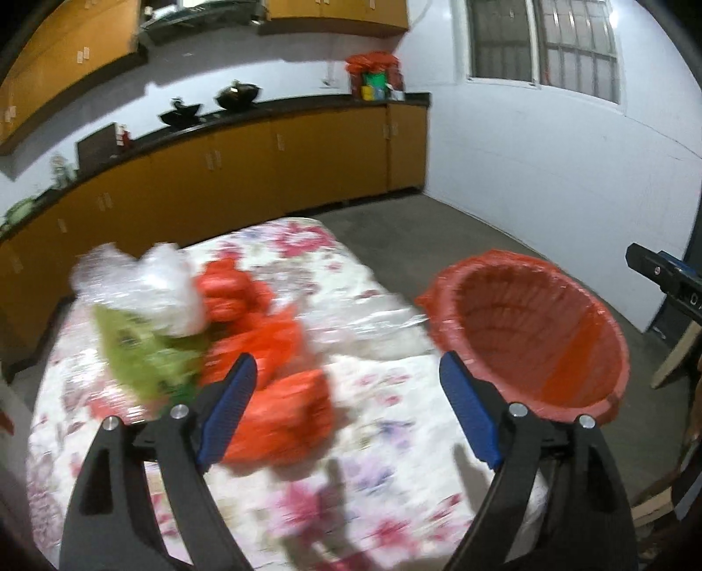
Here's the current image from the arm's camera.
Query: Is the spot at pixel column 194, row 410 more remote from the camera than the spot at pixel column 276, row 178? (Y/N)
Result: N
Query: What distance separates the spot at pixel column 330, row 93 from the camera (feet)? Round it. Number only.
Result: 6
Query: Between the spot at pixel column 491, row 239 and the spot at pixel column 367, row 170, which is at greater depth?
Result: spot at pixel column 367, row 170
Query: Out of the spot at pixel column 133, row 402 and the spot at pixel column 373, row 349, which is closer in?
Result: spot at pixel column 133, row 402
